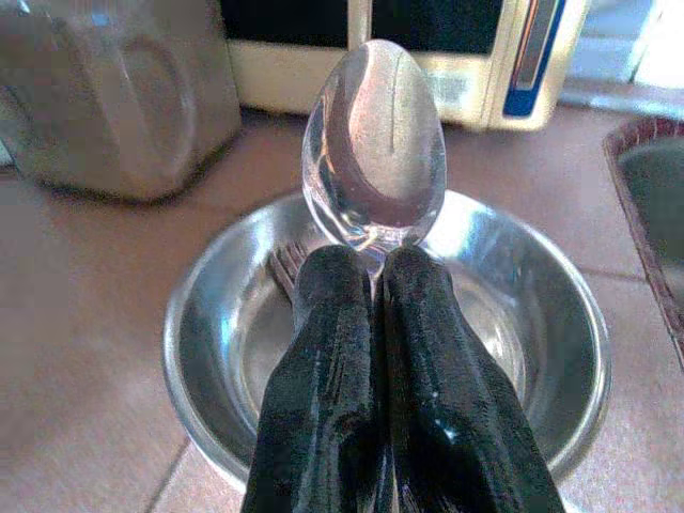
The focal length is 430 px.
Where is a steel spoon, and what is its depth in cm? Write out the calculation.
Pixel: (375, 140)
Edge pixels: (302, 148), (444, 148)
Apparent size = 444 - 302 = 142 px
True size ≈ 4.4 cm
Depth = focal length × true size / apparent size = 430 × 4.4 / 142 = 13.3 cm
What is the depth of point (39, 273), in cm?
23.6
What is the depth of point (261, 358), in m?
0.19
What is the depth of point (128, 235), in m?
0.26
